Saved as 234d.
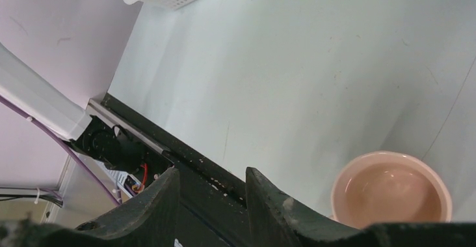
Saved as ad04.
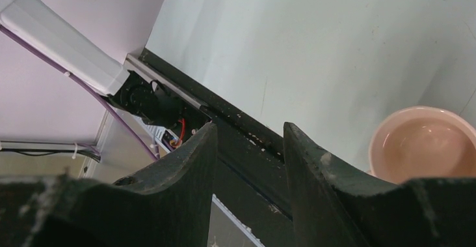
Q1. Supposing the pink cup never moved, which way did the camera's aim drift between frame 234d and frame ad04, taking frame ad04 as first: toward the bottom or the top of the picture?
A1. The top

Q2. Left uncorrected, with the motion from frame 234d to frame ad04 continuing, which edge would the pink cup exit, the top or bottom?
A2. Top

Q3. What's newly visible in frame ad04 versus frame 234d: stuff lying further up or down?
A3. Down

